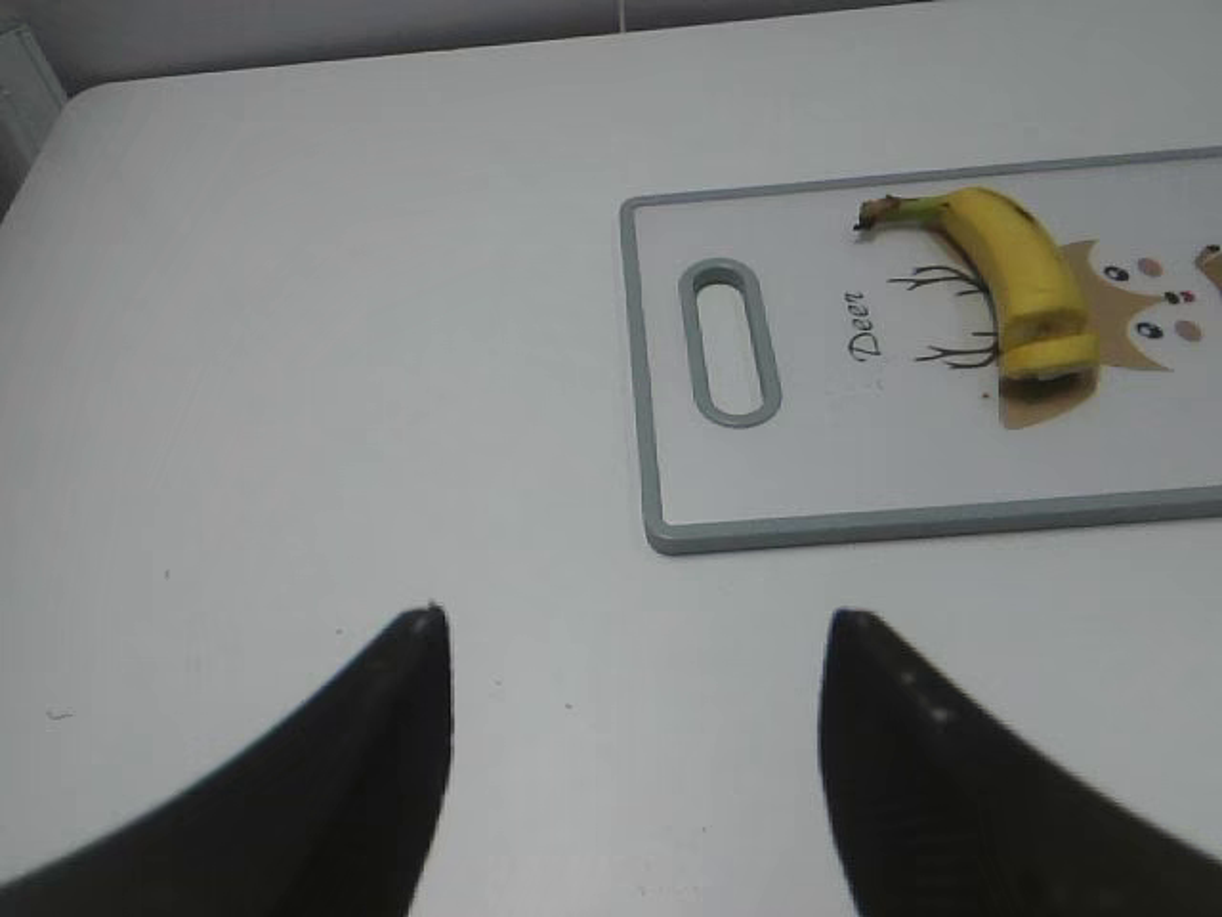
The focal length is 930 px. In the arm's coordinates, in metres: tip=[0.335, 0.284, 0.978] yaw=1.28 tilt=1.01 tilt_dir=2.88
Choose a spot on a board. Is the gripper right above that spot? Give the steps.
Board: pixel (858, 461)
Going straight down, the gripper lands: below the image
Offset right in the image: about 0.093 m
Offset up in the image: about 0.192 m
Image right, in the arm's axes = (cos(yaw), sin(yaw)) = (cos(1.28), sin(1.28)) = (0.287, 0.958)
Image up, in the arm's axes = (-sin(yaw), cos(yaw)) = (-0.958, 0.287)
Move = offset right * image right + offset up * image up = 0.093 * (0.287, 0.958) + 0.192 * (-0.958, 0.287) = (-0.157, 0.144) m
Target = tip + move = (0.335, 0.284) + (-0.157, 0.144) = (0.178, 0.428) m
Distance to move = sqrt((-0.157)^2 + 0.144^2) = 0.213 m
Lined up (within 0.02 m)? 0.213 >= 0.02, so no
